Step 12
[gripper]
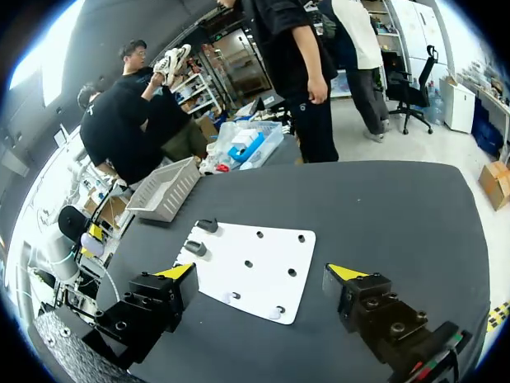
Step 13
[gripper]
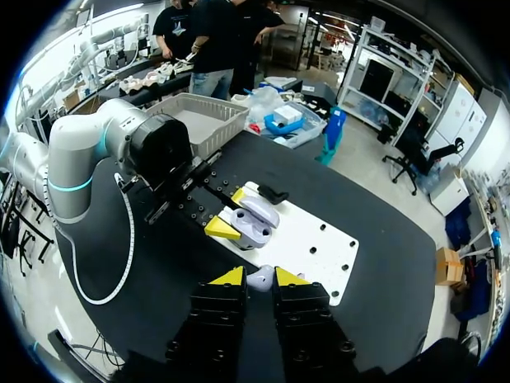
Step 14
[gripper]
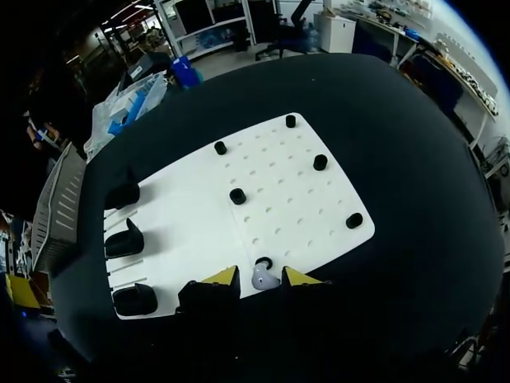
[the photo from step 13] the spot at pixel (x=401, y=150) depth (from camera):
2.166 metres.
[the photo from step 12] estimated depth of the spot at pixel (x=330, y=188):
0.336 metres.
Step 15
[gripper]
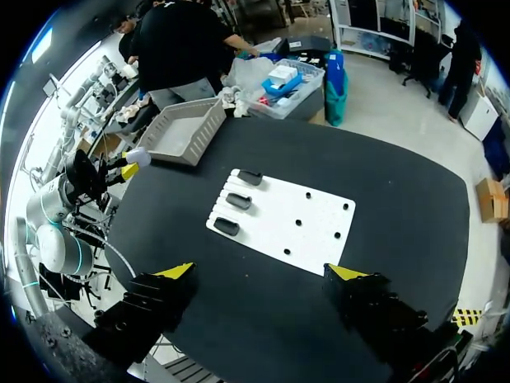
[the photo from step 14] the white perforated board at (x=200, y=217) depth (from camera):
0.153 metres.
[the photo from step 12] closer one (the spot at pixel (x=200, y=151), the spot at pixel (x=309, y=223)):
The spot at pixel (x=309, y=223).
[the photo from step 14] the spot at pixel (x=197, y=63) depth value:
2.139 metres.
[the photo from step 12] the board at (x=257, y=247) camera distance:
0.304 metres.
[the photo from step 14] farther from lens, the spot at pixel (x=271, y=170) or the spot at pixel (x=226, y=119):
The spot at pixel (x=226, y=119).
